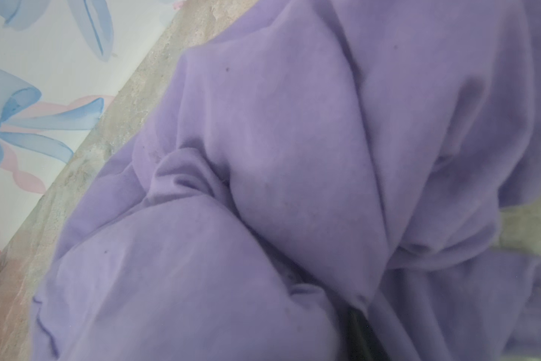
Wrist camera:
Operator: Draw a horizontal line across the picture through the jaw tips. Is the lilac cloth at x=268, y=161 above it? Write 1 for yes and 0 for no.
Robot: 1.
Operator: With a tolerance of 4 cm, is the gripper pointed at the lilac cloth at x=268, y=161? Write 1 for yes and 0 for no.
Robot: 0
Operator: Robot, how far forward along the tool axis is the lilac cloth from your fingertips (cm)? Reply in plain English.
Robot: 1.8 cm more.
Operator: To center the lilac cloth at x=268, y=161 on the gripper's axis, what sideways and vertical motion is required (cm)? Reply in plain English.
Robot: Move 1.2 cm left and 5.4 cm up.
